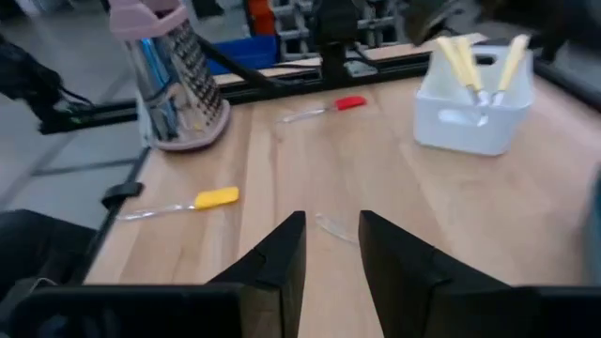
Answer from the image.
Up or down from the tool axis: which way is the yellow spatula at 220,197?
down
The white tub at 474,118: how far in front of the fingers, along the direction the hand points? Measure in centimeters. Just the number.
29.3
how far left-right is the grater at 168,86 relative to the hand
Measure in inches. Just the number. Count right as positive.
-8.4
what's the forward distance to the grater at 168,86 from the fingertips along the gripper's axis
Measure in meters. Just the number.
0.379
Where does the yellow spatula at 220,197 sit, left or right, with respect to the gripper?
left
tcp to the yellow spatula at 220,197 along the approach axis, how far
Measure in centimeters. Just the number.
28.8
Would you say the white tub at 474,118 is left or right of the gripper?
right
